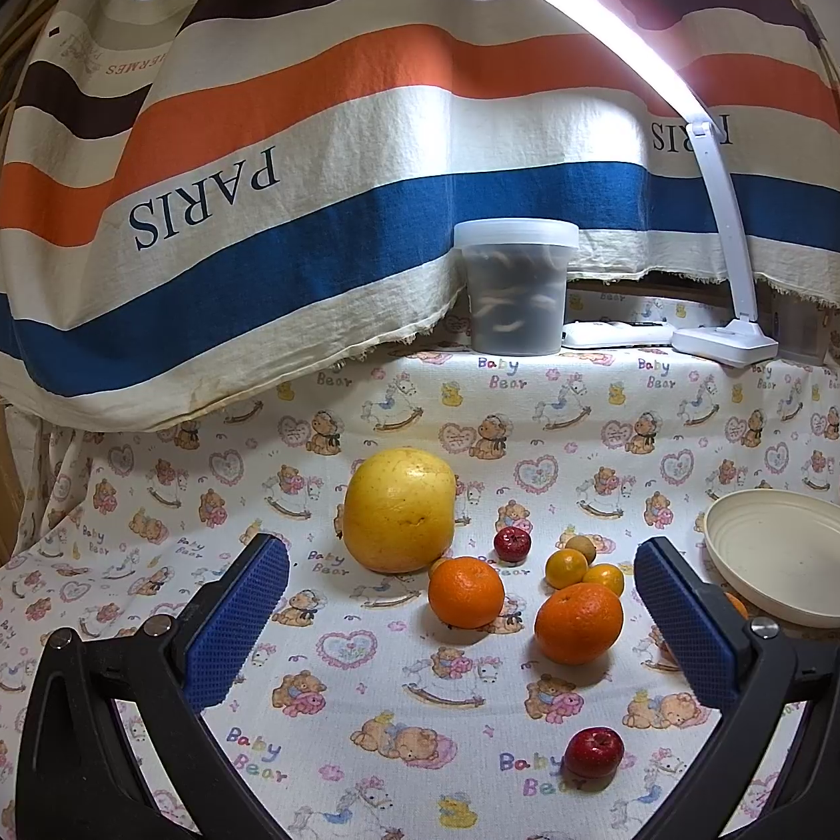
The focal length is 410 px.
(1) Camera-to-big yellow pomelo at column 400, row 509 range? Answer in inches.
Solution: 9.6 in
(2) Does the big yellow pomelo at column 400, row 509 stretch wider than 4.3 in? True or false?
Solution: false
(3) Compute the depth of the desk at column 128, row 574 in camera coordinates. Answer in inches.
Solution: 10.0 in
